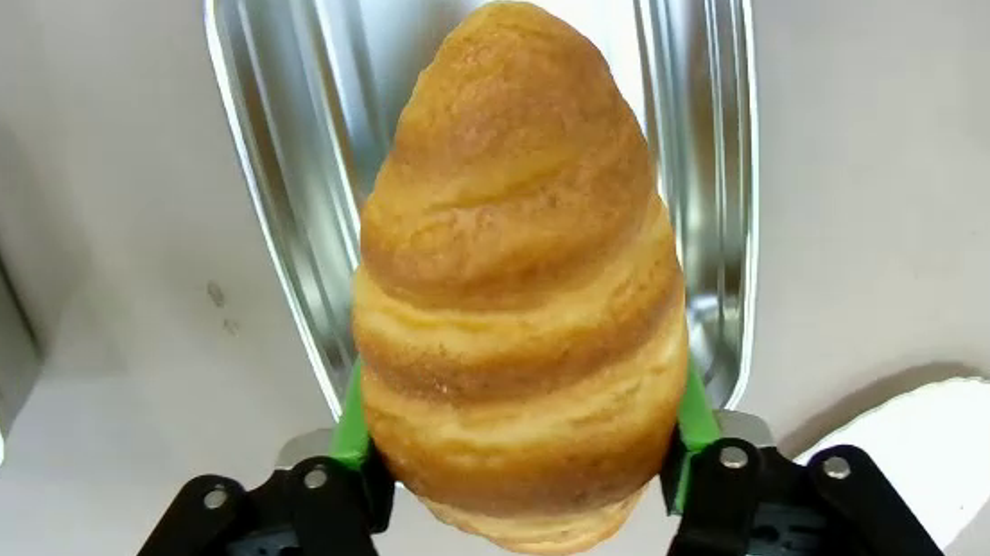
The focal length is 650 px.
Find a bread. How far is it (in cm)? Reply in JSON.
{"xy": [521, 327], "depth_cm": 9.8}
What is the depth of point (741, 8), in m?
0.147
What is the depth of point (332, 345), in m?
0.177
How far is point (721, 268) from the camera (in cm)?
20.3
